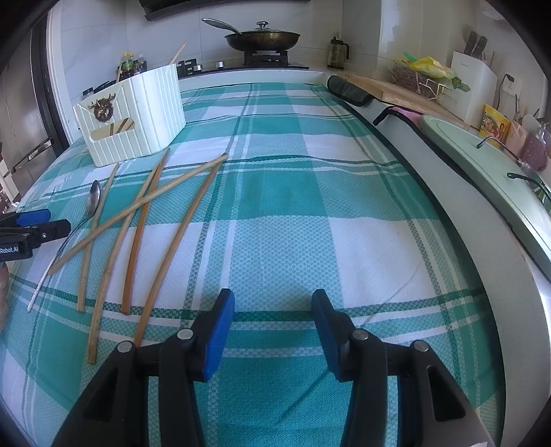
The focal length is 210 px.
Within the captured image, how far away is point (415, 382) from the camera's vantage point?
47 mm

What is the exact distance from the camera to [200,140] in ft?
0.89

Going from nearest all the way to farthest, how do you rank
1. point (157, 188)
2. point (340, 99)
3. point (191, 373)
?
1. point (191, 373)
2. point (157, 188)
3. point (340, 99)

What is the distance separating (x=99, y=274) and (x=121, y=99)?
0.728ft

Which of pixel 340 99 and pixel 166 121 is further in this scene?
pixel 340 99

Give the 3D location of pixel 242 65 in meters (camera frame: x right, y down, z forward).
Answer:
(-0.119, -0.691, 0.632)

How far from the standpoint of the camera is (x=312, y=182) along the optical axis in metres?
0.20

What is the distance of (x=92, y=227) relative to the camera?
0.16 metres

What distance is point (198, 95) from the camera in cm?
48.6

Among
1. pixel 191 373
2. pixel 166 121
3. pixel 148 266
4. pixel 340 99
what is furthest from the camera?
pixel 340 99

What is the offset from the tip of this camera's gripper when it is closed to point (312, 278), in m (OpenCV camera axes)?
(0.025, -0.010, 0.004)

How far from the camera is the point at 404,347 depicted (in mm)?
67

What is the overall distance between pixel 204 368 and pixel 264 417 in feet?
0.17

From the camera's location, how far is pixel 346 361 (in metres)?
0.07

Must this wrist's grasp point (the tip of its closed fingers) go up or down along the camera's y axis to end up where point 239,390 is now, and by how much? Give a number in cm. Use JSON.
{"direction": "down", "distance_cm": 4.3}

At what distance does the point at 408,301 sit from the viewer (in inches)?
4.58

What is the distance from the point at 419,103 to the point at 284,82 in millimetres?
453

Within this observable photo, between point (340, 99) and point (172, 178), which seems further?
point (340, 99)

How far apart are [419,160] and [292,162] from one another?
14.7 centimetres

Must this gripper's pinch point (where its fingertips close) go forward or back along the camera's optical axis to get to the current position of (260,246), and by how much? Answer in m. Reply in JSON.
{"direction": "forward", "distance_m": 0.021}

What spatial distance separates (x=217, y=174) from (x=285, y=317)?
0.16 metres

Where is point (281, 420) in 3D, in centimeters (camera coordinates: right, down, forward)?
(0.5, 9.2, 7.8)

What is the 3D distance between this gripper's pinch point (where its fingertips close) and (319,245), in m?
0.05

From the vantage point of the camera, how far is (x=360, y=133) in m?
0.28

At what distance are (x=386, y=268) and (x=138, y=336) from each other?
172 mm

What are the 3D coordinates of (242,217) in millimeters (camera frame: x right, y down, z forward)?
(-23, -16, 168)

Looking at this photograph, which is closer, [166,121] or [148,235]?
[148,235]
